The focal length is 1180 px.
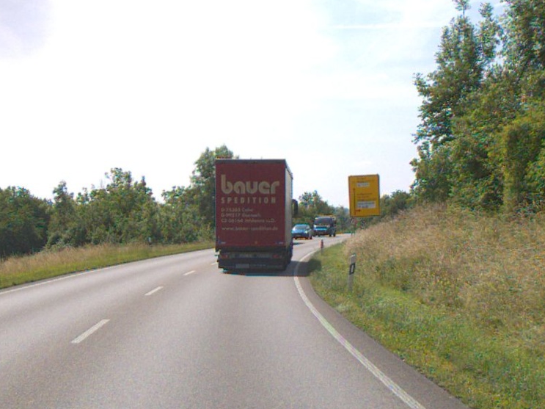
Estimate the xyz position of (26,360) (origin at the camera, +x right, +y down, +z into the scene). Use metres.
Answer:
(-2.94, 1.76, 13.98)

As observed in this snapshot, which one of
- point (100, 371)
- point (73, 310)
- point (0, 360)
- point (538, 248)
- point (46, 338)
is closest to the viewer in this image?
point (100, 371)

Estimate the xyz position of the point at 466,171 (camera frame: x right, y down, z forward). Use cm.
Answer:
(628, -101, 3883)

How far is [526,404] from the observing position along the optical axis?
10936 millimetres

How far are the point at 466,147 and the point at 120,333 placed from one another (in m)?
22.6

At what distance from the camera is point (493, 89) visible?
3576 cm

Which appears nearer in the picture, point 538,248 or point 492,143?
point 538,248

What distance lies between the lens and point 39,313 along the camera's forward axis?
2180 cm

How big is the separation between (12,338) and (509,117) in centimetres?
2104

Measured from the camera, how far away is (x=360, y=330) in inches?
749

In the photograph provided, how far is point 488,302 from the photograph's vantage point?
2007 centimetres

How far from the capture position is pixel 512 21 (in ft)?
109

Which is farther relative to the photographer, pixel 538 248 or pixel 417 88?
pixel 417 88

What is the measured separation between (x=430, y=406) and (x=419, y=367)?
3.08 m

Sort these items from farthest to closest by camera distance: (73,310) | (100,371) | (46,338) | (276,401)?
(73,310) > (46,338) > (100,371) > (276,401)

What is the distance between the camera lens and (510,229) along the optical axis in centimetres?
2765

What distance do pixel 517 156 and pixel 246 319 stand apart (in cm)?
1148

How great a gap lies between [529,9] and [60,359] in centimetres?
2192

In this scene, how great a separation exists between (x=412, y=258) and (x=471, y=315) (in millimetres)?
10663

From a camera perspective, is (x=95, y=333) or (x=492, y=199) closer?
(x=95, y=333)

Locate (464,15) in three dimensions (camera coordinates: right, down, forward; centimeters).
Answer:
(686, -640, 4279)

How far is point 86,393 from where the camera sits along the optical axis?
11.2m

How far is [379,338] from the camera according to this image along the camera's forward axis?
17.6 meters
